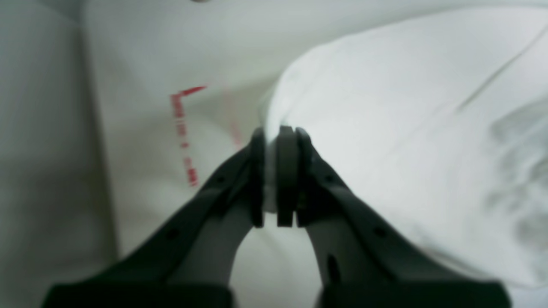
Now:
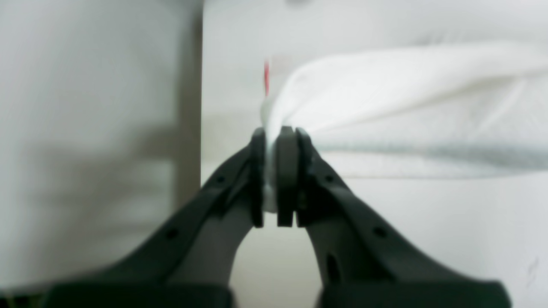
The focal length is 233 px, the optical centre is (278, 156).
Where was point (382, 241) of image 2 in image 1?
on the gripper
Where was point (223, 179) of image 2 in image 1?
on the gripper
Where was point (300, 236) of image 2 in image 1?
hidden
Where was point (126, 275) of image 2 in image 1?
on the gripper
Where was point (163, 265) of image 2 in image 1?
on the gripper
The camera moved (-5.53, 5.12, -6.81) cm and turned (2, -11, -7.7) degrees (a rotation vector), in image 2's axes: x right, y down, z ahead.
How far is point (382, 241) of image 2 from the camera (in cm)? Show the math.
In image 1: it moves with the camera, so can't triangulate
Depth ~ 5.9 cm
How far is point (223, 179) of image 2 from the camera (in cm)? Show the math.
In image 1: it moves with the camera, so can't triangulate
Depth ~ 8.6 cm
